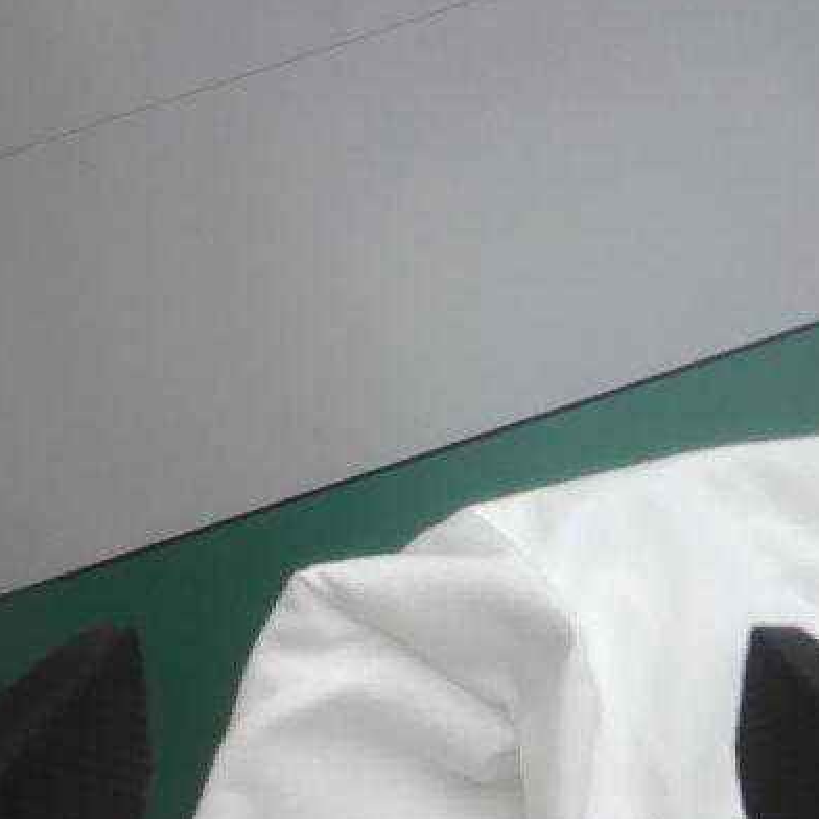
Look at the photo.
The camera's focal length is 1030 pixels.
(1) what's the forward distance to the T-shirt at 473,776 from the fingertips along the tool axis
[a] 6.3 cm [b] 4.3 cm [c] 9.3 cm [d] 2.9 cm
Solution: c
